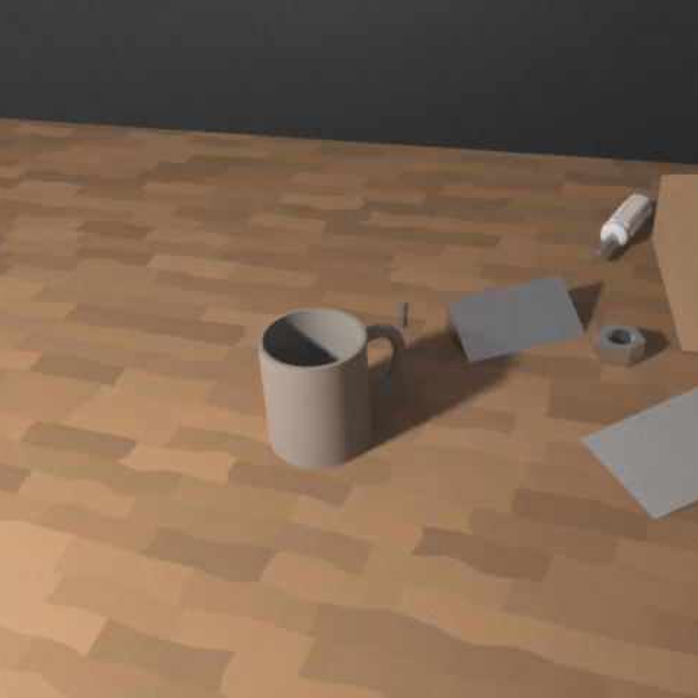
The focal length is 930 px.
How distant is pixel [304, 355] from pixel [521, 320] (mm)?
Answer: 191
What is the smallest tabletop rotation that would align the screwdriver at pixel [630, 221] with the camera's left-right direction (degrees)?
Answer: 57
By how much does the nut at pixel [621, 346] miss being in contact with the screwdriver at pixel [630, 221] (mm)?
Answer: 111
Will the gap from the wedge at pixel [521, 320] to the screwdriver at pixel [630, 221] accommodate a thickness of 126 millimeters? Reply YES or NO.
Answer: NO
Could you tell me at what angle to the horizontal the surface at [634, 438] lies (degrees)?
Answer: 10
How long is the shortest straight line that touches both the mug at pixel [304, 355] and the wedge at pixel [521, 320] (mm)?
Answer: 77
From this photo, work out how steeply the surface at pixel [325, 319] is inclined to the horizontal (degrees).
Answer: 90
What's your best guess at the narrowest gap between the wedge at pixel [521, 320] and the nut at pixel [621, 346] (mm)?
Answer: 18
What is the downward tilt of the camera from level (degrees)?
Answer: 36
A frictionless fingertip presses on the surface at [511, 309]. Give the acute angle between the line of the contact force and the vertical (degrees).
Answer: 35
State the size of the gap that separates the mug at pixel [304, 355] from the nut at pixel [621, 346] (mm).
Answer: 157
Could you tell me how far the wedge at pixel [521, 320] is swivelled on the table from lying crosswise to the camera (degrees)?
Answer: 19
